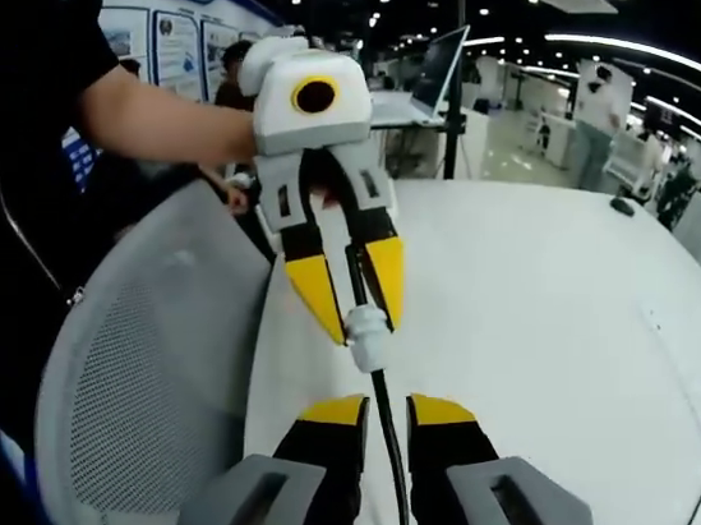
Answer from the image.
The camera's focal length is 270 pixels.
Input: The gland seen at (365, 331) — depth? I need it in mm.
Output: 122
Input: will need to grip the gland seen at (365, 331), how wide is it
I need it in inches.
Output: 0.8
